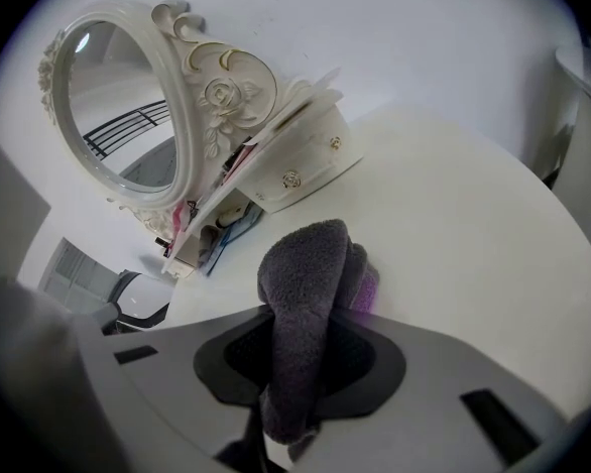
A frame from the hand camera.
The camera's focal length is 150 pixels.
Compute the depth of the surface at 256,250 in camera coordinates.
23.7 cm.
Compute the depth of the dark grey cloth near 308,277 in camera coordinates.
8.6 cm.
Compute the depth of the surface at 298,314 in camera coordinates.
7.8 cm.
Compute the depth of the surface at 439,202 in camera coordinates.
9.1 cm.
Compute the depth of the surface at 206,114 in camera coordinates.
21.2 cm.
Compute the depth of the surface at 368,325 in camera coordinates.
6.8 cm.
